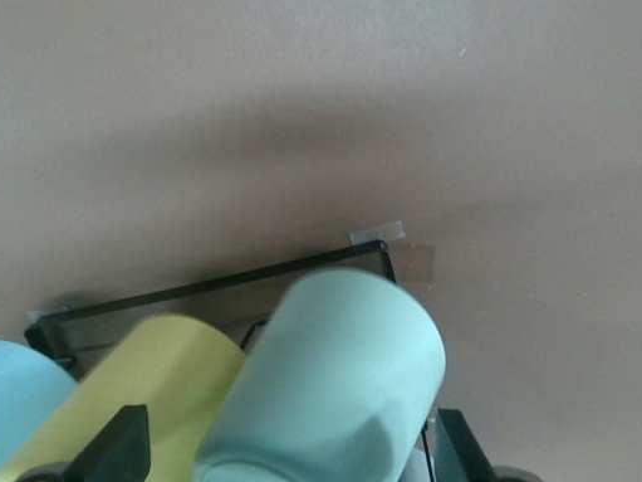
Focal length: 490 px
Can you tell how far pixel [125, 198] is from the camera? 27.5 cm
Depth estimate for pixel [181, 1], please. 23.9 cm
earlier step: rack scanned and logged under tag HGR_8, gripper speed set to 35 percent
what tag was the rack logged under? HGR_8
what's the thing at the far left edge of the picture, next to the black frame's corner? a light blue cup
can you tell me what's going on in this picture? a close-up of pastel blue, yellow and mint-green cups tilted by a thin black frame against a plain beige-grey surface, with dark gripper fingers at the bottom edge.
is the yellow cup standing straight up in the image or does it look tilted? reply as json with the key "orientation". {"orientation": "tilted"}
